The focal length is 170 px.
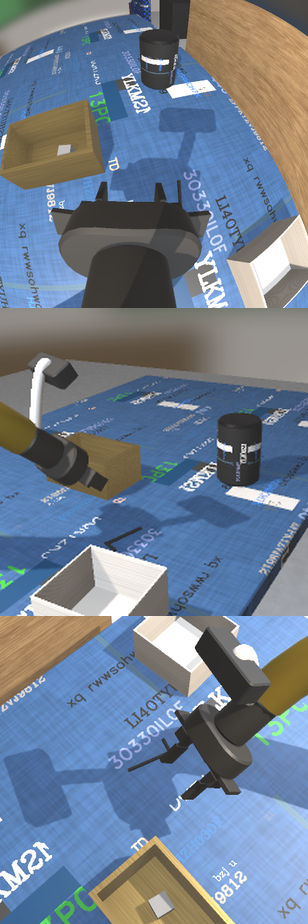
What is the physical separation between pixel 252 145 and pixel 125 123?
0.768ft

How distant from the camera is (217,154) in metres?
0.262

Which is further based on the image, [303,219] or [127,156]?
[303,219]

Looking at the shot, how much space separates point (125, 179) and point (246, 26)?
2.290 ft

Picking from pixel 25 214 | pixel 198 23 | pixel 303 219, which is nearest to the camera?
pixel 25 214

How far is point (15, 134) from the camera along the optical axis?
20.6cm

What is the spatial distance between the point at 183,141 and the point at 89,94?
0.716 feet

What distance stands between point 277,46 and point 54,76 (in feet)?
2.330

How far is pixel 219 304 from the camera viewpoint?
153 mm

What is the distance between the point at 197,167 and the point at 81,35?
63.7cm

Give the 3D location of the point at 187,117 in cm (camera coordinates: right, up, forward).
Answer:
(6.2, 6.5, 29.6)

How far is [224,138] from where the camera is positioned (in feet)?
0.913

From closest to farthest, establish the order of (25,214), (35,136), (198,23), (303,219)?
(25,214)
(35,136)
(303,219)
(198,23)

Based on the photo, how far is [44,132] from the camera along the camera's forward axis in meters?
0.237

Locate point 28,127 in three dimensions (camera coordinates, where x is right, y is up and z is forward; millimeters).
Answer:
(-201, 42, 214)

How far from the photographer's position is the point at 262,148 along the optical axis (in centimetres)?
27.2

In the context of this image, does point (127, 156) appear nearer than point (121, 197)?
No

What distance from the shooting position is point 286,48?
0.346 metres

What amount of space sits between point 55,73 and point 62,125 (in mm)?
244

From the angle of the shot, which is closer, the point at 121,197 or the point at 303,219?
the point at 121,197

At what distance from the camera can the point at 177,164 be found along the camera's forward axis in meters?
0.252

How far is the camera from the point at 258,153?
267mm

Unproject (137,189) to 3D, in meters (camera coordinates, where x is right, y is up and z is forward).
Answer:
(-0.022, -0.050, 0.230)
